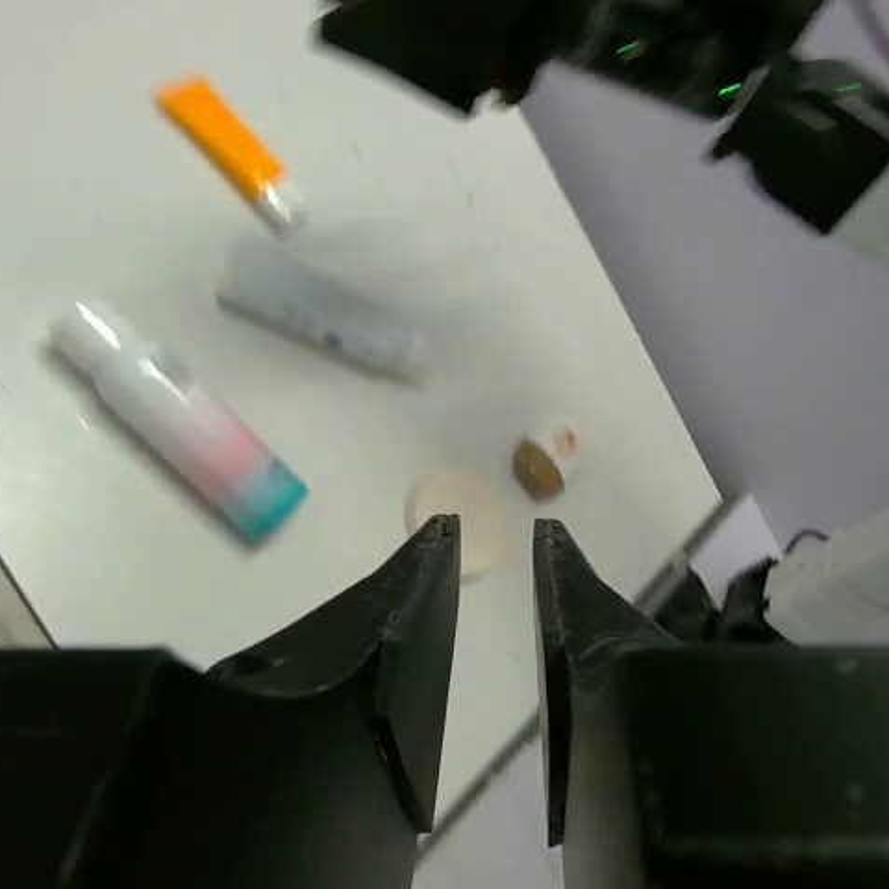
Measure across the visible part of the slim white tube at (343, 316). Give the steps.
True size ≈ 15.4 cm
Edges: (226, 264), (429, 355)
Size in the image = √((429 - 226)² + (355 - 264)²) = 222 px
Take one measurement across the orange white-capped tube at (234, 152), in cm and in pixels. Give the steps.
True size ≈ 3.5 cm
Edges: (219, 167), (253, 135)
Size in the image = √((253 - 219)² + (167 - 135)²) = 47 px
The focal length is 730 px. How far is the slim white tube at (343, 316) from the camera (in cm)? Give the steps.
Depth = focal length × true size / size in the image = 730 × 15.4 / 222 = 50.6 cm
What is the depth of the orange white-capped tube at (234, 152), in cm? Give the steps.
Depth = focal length × true size / size in the image = 730 × 3.5 / 47 = 54.4 cm
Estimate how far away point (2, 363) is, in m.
0.38
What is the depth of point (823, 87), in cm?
33.5
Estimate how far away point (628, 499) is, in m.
0.73
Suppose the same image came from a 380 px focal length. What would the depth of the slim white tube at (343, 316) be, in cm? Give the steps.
Depth = focal length × true size / size in the image = 380 × 15.4 / 222 = 26.4 cm
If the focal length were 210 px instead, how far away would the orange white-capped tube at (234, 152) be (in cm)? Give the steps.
Depth = focal length × true size / size in the image = 210 × 3.5 / 47 = 15.6 cm
